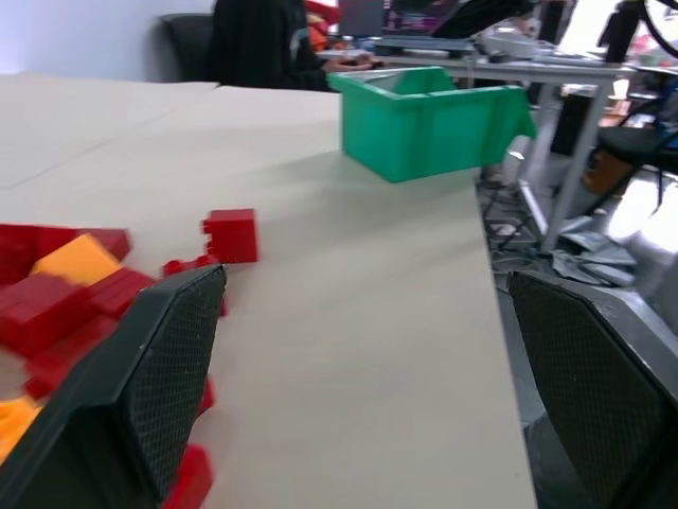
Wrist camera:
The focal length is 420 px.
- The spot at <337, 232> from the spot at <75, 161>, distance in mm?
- about 294mm
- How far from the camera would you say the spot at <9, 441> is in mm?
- about 132mm
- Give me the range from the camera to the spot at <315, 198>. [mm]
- about 372mm
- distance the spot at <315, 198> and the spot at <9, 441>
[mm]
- about 278mm
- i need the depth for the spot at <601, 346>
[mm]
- about 68mm
